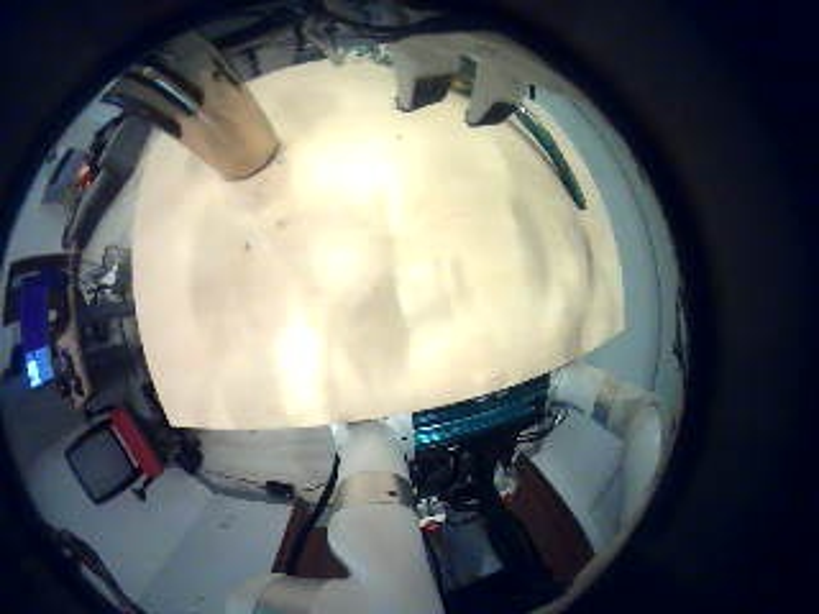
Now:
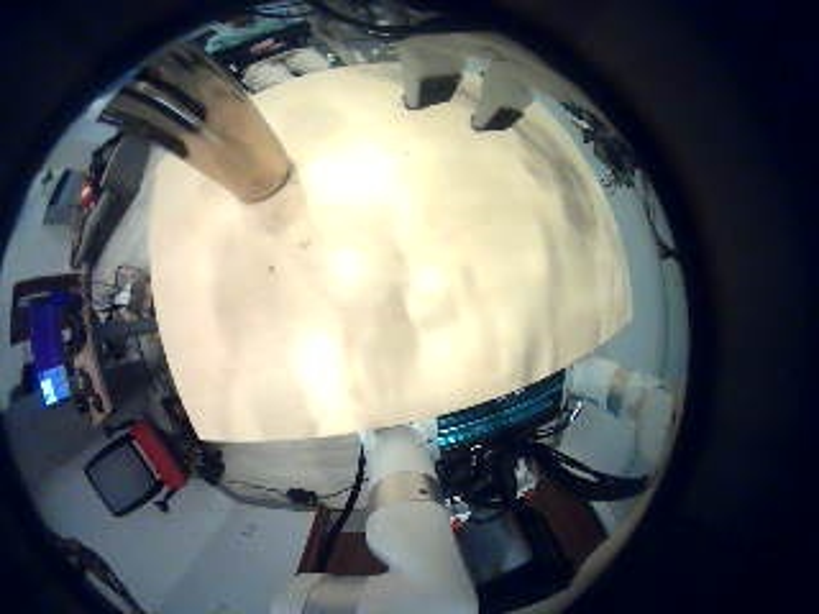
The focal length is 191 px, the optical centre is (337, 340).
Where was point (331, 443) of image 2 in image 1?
[309, 436]
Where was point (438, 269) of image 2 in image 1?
[424, 260]
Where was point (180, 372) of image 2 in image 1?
[154, 355]
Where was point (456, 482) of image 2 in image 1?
[434, 482]
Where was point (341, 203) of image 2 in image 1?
[328, 185]
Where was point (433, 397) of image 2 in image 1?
[412, 394]
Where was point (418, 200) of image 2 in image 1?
[408, 188]
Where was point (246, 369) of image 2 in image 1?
[219, 354]
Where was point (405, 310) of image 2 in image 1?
[386, 300]
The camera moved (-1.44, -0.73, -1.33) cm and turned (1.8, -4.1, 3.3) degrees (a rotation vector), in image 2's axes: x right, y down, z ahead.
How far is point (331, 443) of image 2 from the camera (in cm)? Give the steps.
Match in image 1: (309, 436)
Lens distortion: too large to triangulate
Estimated depth ~ 106.8 cm
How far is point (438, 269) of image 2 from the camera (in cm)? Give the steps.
Match in image 1: (424, 260)
Lens distortion: too large to triangulate
Estimated depth ~ 22.8 cm
